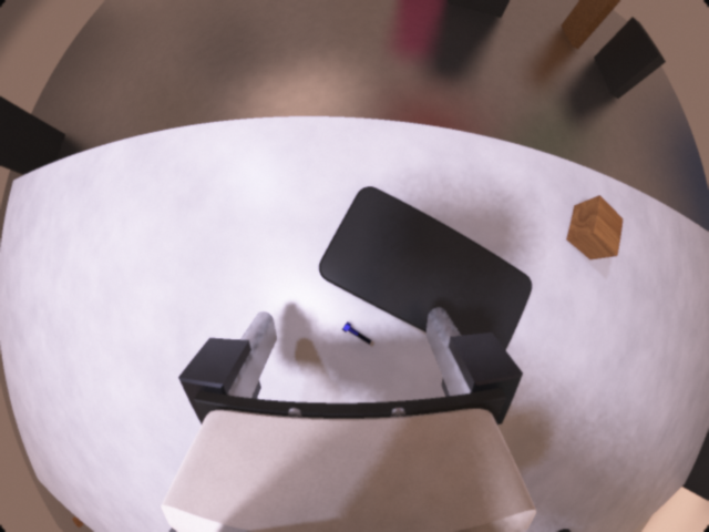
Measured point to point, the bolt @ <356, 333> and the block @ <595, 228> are 20.4 centimeters apart.
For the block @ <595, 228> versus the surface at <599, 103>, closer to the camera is the block @ <595, 228>.
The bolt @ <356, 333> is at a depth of 18.1 centimeters.
